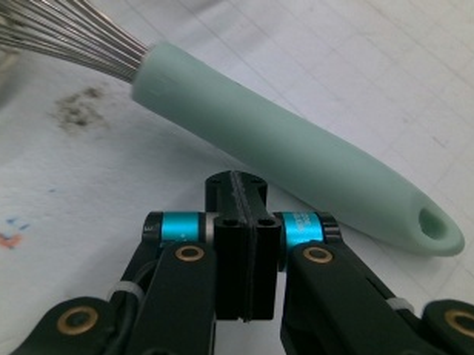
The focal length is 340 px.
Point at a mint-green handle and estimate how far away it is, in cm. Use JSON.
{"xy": [299, 155], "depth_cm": 11.1}
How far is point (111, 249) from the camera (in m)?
0.116
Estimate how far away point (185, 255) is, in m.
0.070
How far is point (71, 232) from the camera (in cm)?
11.6
